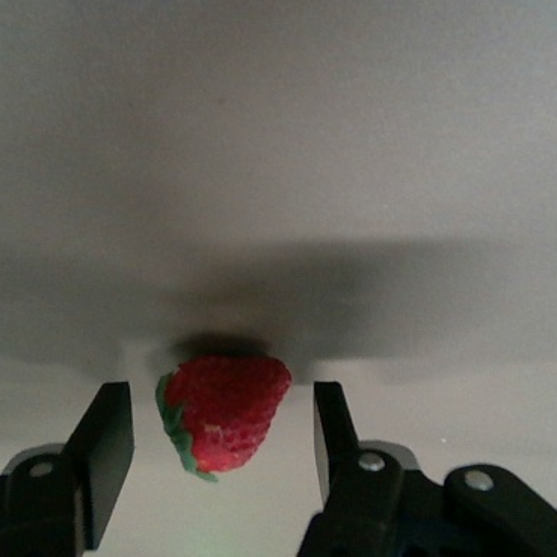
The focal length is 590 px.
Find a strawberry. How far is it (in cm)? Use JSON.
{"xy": [218, 402], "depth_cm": 14.5}
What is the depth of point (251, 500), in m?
0.214
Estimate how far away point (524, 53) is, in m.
0.110
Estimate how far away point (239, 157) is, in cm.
12.5
